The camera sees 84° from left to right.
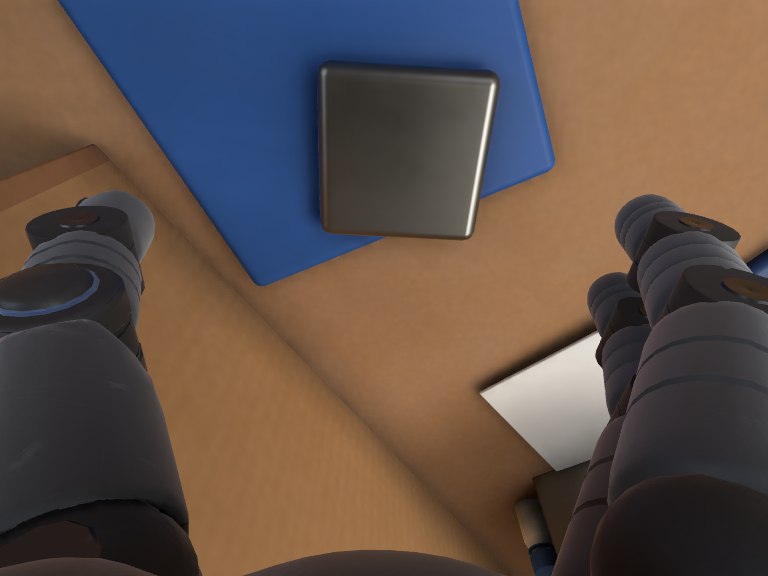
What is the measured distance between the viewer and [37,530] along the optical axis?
0.158 ft

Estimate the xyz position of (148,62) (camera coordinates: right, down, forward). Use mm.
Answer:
(-117, -112, 211)

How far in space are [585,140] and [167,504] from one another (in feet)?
0.852

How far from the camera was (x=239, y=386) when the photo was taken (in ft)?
0.822

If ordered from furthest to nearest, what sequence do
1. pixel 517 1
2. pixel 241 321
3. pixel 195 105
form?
pixel 241 321 > pixel 195 105 > pixel 517 1

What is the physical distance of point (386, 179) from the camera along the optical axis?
22.7 cm

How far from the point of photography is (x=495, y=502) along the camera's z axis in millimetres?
421

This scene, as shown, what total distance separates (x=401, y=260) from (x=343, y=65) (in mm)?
123

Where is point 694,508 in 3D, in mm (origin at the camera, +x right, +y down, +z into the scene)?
(32, 23, 44)

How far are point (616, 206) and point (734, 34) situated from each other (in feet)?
0.319

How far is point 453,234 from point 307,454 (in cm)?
16.7

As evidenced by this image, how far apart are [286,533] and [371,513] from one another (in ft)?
0.310

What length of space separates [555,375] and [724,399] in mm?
283

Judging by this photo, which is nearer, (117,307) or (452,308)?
(117,307)

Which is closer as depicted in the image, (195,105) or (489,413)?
(195,105)

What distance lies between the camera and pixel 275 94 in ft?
0.717

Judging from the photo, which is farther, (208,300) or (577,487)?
(577,487)

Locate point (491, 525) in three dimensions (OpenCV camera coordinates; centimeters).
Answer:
(11.1, 24.6, 44.2)

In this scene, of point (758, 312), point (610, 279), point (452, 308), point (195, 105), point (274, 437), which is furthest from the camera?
point (452, 308)

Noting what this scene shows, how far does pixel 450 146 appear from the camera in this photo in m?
0.218

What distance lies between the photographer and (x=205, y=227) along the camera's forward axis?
0.271 m

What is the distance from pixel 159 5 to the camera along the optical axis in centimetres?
19.9

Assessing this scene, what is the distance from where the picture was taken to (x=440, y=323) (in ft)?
1.013
